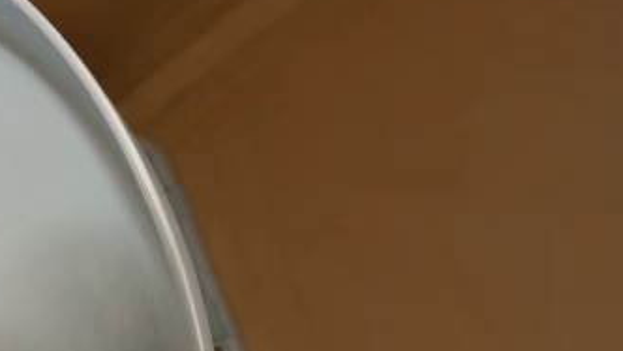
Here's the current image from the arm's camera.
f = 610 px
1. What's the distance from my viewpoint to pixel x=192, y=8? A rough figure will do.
44 cm
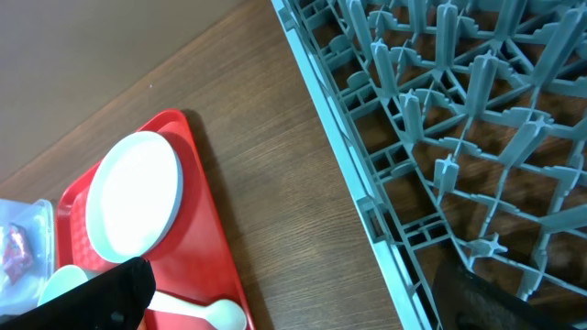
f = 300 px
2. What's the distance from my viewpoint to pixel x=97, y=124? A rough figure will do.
53 cm
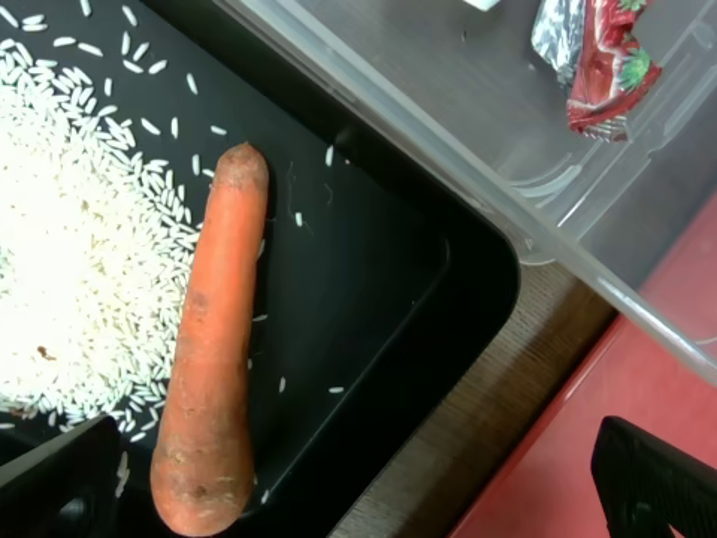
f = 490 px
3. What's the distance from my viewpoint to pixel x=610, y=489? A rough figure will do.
9 cm
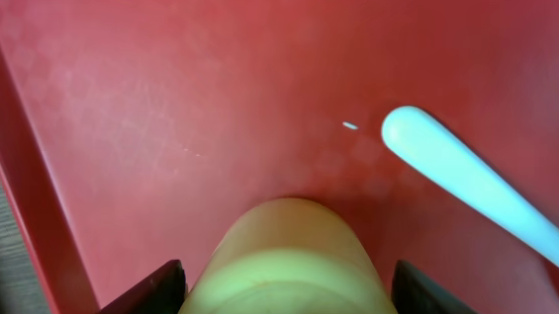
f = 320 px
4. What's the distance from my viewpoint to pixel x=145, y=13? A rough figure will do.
17 cm
